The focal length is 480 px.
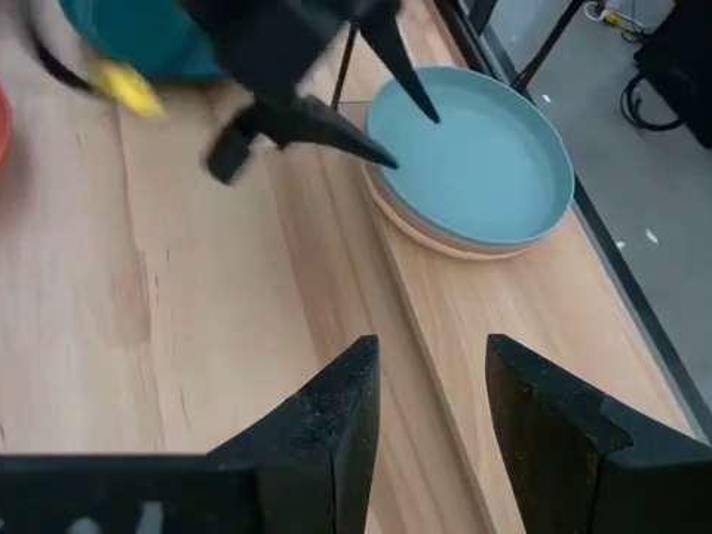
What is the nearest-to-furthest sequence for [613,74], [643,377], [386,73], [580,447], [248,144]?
1. [580,447]
2. [248,144]
3. [643,377]
4. [386,73]
5. [613,74]

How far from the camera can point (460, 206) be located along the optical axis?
16.10 inches

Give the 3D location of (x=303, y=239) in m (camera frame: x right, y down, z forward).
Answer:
(-0.044, -0.023, 0.419)

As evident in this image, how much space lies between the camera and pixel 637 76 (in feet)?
7.230

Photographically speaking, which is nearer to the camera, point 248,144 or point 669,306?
point 248,144

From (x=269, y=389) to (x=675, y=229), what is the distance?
6.709ft

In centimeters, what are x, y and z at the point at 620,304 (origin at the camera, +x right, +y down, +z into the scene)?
(24.5, 3.5, 42.5)

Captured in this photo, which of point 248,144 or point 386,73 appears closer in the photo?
point 248,144

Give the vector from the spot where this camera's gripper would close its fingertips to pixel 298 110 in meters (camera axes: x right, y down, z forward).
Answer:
(-0.052, -0.111, 0.178)

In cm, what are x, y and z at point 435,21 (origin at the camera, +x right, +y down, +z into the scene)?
(10.2, -31.4, 60.9)

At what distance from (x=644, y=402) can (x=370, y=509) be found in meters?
0.246

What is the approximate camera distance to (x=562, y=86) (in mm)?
2124

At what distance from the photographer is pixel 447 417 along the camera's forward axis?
13.80 inches

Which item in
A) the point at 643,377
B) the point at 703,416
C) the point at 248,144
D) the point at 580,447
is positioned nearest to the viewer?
the point at 580,447

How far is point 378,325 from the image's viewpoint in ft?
1.305

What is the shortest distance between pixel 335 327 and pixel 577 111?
2.085 m

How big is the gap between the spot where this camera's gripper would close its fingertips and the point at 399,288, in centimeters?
28.4

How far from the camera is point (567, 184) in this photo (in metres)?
0.409

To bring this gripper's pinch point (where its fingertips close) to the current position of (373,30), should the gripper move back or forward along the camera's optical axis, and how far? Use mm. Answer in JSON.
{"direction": "forward", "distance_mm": 161}

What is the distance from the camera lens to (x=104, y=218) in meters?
0.388

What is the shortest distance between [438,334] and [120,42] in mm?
374

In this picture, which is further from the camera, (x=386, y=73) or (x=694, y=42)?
(x=694, y=42)

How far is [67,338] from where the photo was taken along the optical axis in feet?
1.118

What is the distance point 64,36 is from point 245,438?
52.9 cm

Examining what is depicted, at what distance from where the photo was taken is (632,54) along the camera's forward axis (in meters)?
2.403

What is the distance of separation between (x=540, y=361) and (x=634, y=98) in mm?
2609

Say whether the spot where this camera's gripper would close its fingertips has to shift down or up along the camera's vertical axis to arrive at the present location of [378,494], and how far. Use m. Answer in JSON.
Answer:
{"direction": "down", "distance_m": 0.144}
